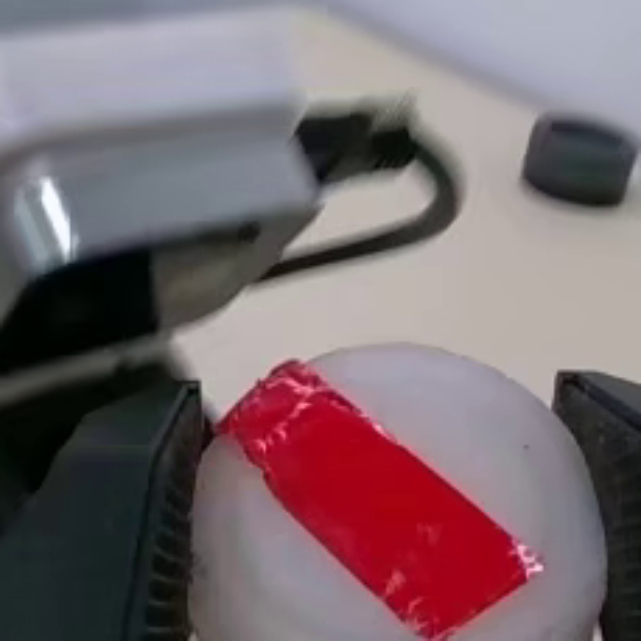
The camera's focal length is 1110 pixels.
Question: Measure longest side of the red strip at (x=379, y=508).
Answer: 26mm

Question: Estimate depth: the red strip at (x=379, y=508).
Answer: 85mm

